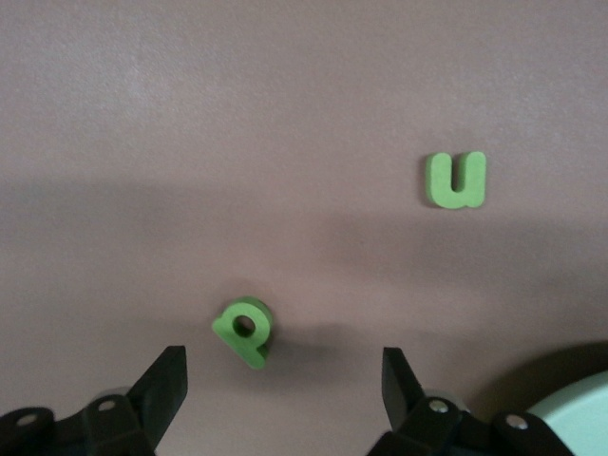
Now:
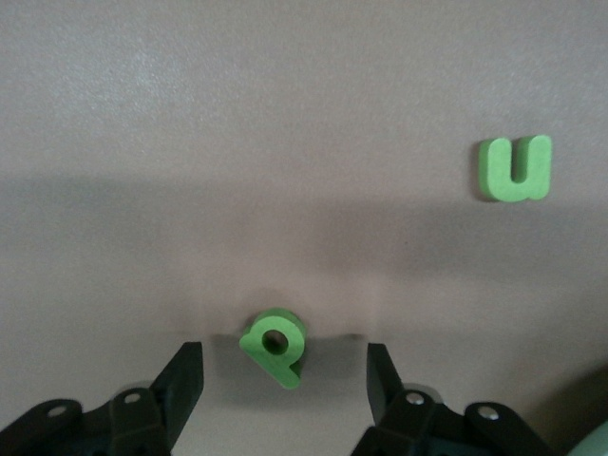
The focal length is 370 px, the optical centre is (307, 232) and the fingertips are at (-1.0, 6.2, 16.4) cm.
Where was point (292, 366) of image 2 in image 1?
[259, 348]
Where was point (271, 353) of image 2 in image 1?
[240, 336]
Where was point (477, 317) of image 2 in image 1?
[425, 311]
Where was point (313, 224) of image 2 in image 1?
[280, 223]
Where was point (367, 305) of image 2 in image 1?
[328, 297]
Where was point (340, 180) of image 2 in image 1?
[304, 185]
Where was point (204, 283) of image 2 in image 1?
[184, 272]
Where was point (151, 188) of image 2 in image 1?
[139, 187]
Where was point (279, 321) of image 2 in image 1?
[248, 308]
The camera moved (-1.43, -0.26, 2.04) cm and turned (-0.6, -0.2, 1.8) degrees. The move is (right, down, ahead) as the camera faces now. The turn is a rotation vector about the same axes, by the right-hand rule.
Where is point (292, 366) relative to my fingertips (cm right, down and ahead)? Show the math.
In image 1: (259, 348)
Lens distortion: small
Corrected for the turn = (259, 348) rotated by (0.6, 0.2, -1.8) degrees = (264, 345)
Parallax in x = 264 − 292 = -28 px
Pixels from centre = 264 − 307 = -43 px
Depth = (focal length × move right − pixels from centre × move ahead) ÷ parallax = (370 × (-1.43) − (-43) × 2.04) ÷ (-28) = (-529.1 − (-87.72)) ÷ (-28) = -441.38 ÷ (-28) = 15.8 cm
Right of the camera = (x − centre x) × depth ÷ focal length = (292 − 307) × 15.8 ÷ 370 = -0.6 cm
Down from the camera = (y − centre y) × depth ÷ focal length = (366 − 232) × 15.8 ÷ 370 = 5.7 cm
Offset = (right, down, depth) − fingertips = (-0.6, 5.7, 15.8) − (-1.0, 6.2, 16.4) = (0.4, -0.5, -0.6) cm
Would closing now pinch that exact spot? yes
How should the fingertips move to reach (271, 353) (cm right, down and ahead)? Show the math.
In image 1: (240, 336)
Lens distortion: small
Corrected for the turn = (240, 336) rotated by (0.6, 0.2, -1.8) degrees = (245, 334)
Parallax in x = 245 − 271 = -26 px
Pixels from centre = 245 − 307 = -62 px
Depth = (focal length × move right − pixels from centre × move ahead) ÷ parallax = (370 × (-1.43) − (-62) × 2.04) ÷ (-26) = (-529.1 − (-126.48)) ÷ (-26) = -402.62 ÷ (-26) = 15.5 cm
Right of the camera = (x − centre x) × depth ÷ focal length = (271 − 307) × 15.5 ÷ 370 = -1.5 cm
Down from the camera = (y − centre y) × depth ÷ focal length = (353 − 232) × 15.5 ÷ 370 = 5.1 cm
Offset = (right, down, depth) − fingertips = (-1.5, 5.1, 15.5) − (-1.0, 6.2, 16.4) = (-0.5, -1.1, -0.9) cm
Would closing now pinch that exact spot? maybe
